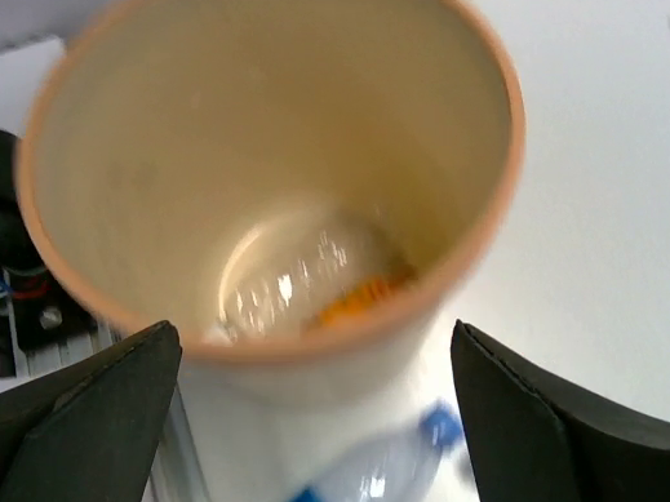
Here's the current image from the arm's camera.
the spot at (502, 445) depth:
4.0 inches
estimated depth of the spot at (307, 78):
14.2 inches
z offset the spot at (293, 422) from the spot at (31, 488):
13.5 inches
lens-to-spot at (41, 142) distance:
10.2 inches
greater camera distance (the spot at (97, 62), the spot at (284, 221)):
the spot at (284, 221)
